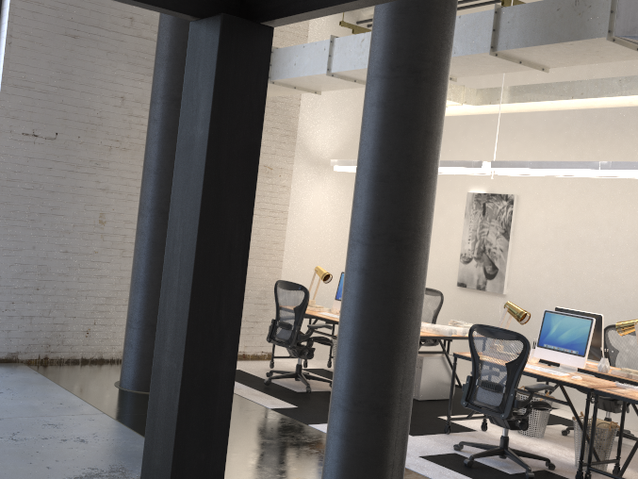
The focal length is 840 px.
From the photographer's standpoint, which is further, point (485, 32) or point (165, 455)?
point (485, 32)

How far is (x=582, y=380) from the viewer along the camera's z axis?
672cm

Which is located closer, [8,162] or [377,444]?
[377,444]

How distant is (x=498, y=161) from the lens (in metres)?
8.15

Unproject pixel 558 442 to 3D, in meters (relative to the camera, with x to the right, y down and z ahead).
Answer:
(2.15, 1.83, 7.69)

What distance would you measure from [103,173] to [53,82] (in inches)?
41.5

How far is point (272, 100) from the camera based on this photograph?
994cm

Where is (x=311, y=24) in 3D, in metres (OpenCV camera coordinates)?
(-0.10, -2.62, 10.21)

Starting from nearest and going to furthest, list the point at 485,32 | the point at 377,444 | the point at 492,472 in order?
the point at 377,444
the point at 485,32
the point at 492,472

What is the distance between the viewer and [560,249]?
9.51 meters

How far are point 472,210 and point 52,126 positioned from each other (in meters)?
5.14

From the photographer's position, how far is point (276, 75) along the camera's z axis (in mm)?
7710

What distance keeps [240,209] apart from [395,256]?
125 inches

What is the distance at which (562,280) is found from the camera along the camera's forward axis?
31.1ft

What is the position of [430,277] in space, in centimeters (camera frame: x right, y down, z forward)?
(144, 50, 1101)

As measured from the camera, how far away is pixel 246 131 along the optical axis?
6.89 ft

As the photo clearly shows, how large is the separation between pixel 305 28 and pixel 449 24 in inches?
201

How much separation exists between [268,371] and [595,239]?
12.6 ft

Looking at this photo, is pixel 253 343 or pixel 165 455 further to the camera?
pixel 253 343

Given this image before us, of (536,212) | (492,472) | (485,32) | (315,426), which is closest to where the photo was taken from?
(485,32)

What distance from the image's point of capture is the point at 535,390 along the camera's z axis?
21.0ft

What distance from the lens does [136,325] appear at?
767cm

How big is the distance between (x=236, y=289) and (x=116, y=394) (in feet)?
18.7
